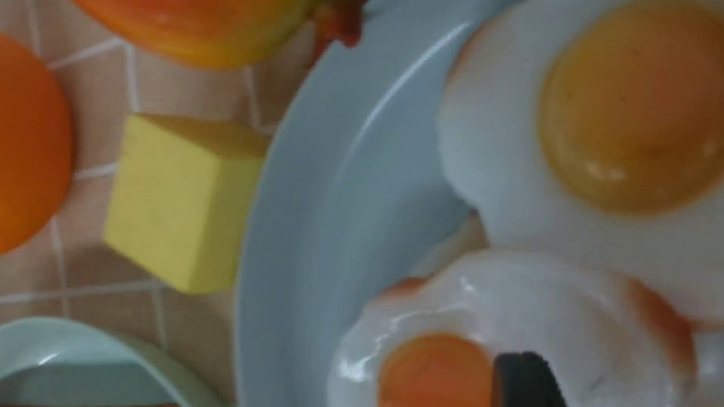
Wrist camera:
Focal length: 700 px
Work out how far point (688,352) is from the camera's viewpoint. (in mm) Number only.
125
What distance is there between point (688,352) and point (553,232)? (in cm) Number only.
3.2
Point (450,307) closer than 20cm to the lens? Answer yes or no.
yes
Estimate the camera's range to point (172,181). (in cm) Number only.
17.3
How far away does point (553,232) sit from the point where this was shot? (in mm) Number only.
138
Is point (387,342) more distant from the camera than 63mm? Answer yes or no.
yes
